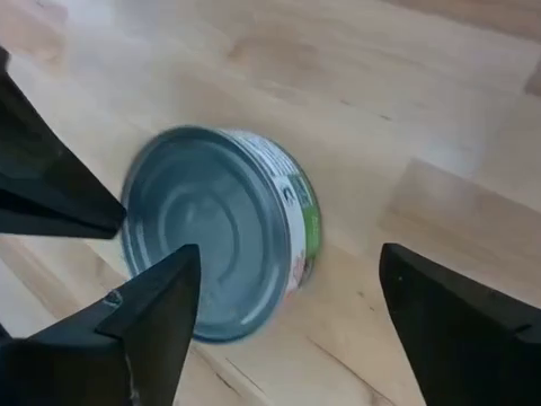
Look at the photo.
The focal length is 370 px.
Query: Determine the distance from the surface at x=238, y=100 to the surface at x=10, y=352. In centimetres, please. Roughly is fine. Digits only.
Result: 14
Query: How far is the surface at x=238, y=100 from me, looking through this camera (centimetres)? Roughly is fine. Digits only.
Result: 16
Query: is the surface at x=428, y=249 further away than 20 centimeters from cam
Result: no
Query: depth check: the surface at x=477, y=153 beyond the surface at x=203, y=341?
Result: no
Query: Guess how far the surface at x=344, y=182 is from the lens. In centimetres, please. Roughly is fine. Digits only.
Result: 14
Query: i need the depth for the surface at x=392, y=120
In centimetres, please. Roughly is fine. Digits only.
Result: 13
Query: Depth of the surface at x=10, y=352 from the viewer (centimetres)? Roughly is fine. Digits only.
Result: 3
